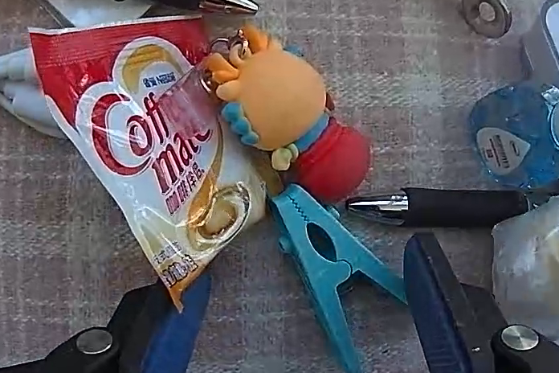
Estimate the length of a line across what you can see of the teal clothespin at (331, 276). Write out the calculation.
True size ≈ 1.9 cm
Edges: (307, 289), (375, 255)
Size in the image = √((375 - 307)² + (289 - 255)²) = 76 px
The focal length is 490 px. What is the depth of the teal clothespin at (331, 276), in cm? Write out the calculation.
Depth = focal length · true size / size in the image = 490 · 1.9 / 76 = 12.2 cm
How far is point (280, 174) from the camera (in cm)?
11.8
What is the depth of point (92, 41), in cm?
9.6
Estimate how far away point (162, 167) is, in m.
0.098
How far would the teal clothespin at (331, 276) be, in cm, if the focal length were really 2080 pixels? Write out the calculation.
Depth = focal length · true size / size in the image = 2080 · 1.9 / 76 = 52.0 cm
